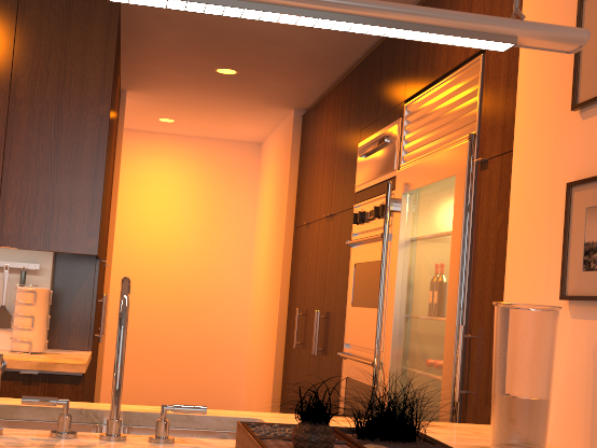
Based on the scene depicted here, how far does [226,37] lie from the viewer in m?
5.04

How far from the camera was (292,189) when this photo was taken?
6.74 meters

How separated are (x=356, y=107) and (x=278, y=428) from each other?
3.42m

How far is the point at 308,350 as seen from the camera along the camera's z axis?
5793 mm

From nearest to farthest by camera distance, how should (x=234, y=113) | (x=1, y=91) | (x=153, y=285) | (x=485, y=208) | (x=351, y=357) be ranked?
1. (x=485, y=208)
2. (x=1, y=91)
3. (x=351, y=357)
4. (x=234, y=113)
5. (x=153, y=285)

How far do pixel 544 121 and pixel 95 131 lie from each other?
2.29 meters

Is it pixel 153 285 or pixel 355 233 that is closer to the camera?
pixel 355 233

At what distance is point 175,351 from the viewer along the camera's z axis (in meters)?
8.09

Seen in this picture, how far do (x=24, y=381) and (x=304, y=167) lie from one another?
3071 mm

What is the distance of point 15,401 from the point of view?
8.14 ft

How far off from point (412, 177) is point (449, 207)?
1.46 feet

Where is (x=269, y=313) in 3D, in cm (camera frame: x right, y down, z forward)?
(-21, 66, 703)

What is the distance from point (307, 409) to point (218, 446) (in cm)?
39

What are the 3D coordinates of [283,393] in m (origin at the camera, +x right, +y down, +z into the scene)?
(-0.10, 1.16, 6.49)

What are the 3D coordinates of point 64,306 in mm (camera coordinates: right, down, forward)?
(-1144, 403, 4649)

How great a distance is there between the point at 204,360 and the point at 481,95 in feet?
17.4

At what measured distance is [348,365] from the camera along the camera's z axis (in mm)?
4726

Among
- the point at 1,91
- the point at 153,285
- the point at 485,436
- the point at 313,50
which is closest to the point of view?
the point at 485,436

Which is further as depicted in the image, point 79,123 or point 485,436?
point 79,123

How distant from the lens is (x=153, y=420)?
247 centimetres

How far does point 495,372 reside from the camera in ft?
7.28

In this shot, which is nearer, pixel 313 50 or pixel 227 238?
pixel 313 50

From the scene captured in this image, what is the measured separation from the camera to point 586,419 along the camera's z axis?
226 cm
